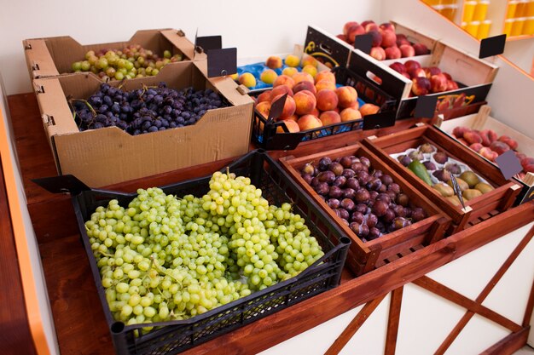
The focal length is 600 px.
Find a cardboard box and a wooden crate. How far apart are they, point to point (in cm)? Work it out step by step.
Cardboard box: at (146, 147), depth ≈ 137.0 cm
Wooden crate: at (387, 241), depth ≈ 136.2 cm
Difference in the image plane ≈ 59.1 cm
Depth difference = 137.0 − 136.2 = 0.8 cm
Straight-line distance = √(difference in the image plane² + depth difference²) = √(59.1² + 0.8²) = 59.1 cm
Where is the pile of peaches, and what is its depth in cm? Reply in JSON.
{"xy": [312, 101], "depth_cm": 169.3}
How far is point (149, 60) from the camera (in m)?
1.725
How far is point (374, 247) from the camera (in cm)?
132.1
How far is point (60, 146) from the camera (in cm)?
125.5
